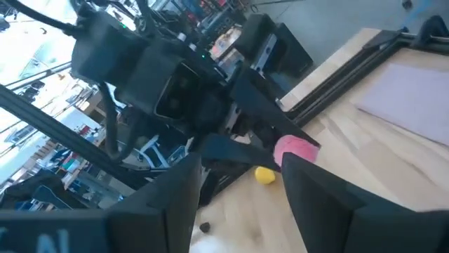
How far sideways must you move the gripper to be aligned with the flat pinkish-brown sheet located at (414, 98)?
a. 12.7 in right
b. 12.7 in left
=> a
Ignoring left-right and up-down, how far ahead of the fingers along the approach axis is the flat pinkish-brown sheet located at (414, 98)?
a. 11.5 in
b. 28.8 in
c. 18.2 in
d. 7.3 in
=> a
